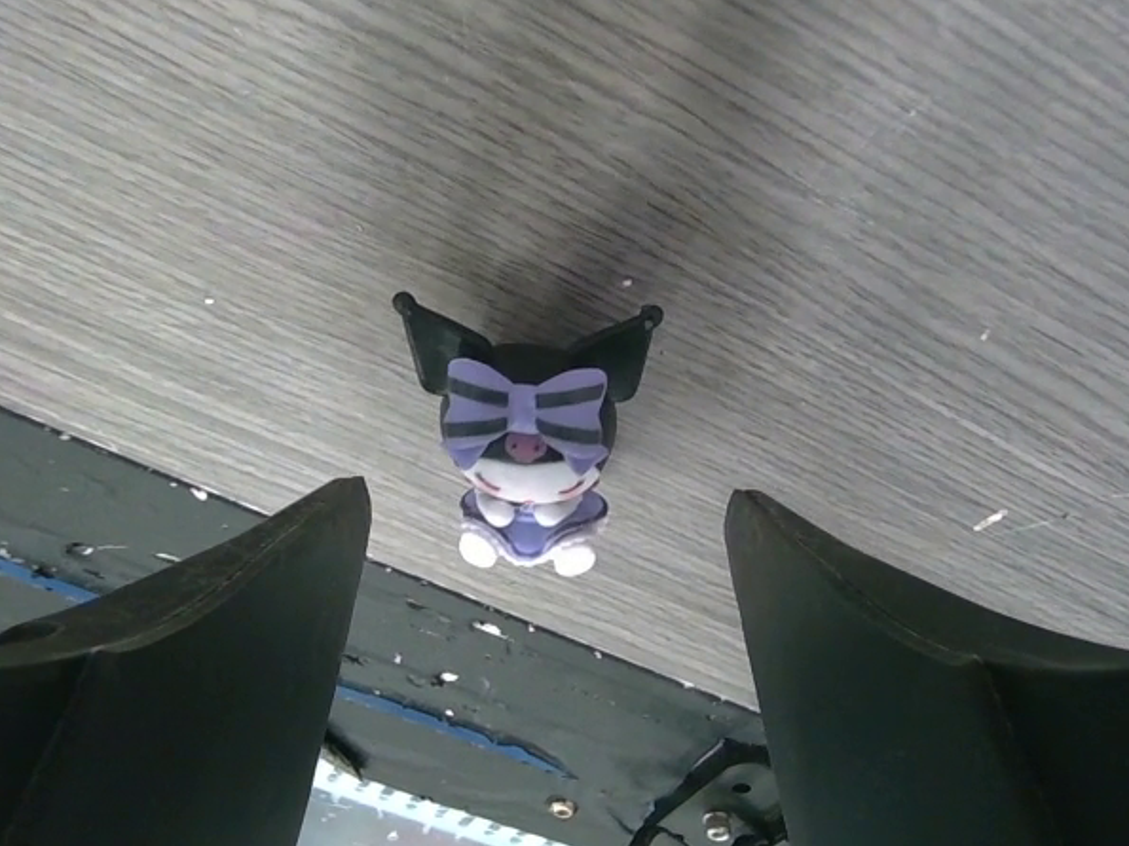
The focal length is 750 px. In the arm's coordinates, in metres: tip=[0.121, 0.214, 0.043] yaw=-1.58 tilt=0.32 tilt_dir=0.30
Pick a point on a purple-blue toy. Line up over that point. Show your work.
Purple-blue toy: at (526, 408)
Spot straight below the gripper: (543, 498)
Error right in the image ≈ -0.002 m
Error up in the image ≈ 0.023 m
Image right, in the arm's axes = (cos(yaw), sin(yaw)) = (cos(-1.58), sin(-1.58)) = (-0.009, -1.000)
Image up, in the arm's axes = (-sin(yaw), cos(yaw)) = (1.000, -0.009)
Move = error right * image right + error up * image up = -0.002 * (-0.009, -1.000) + 0.023 * (1.000, -0.009) = (0.023, 0.002) m
Target = tip + move = (0.121, 0.214) + (0.023, 0.002) = (0.144, 0.216) m
Length of the move = sqrt(0.023^2 + 0.002^2) = 0.023 m
Lined up to begin with (within 0.02 m)? 0.023 >= 0.02, so no
